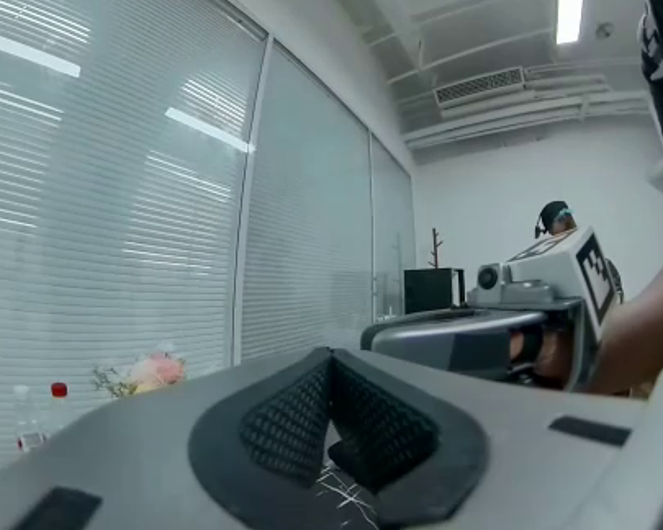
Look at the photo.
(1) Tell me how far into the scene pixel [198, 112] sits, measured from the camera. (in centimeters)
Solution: 70.0 centimeters, roughly.
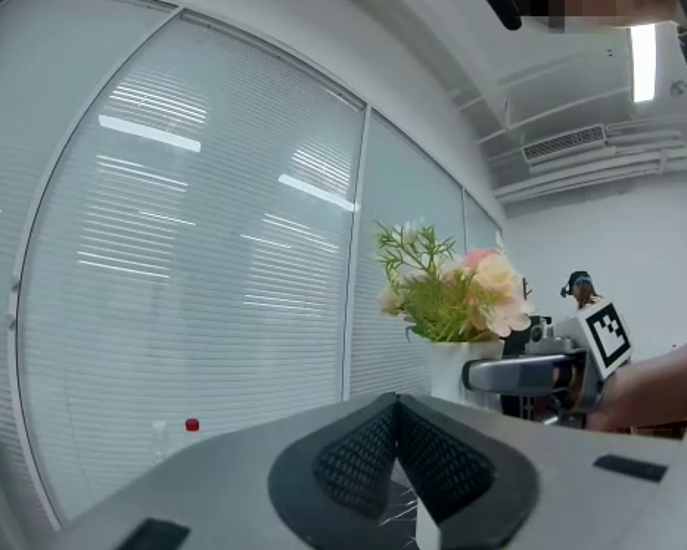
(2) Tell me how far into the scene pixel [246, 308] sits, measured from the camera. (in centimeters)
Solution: 71.8 centimeters, roughly.
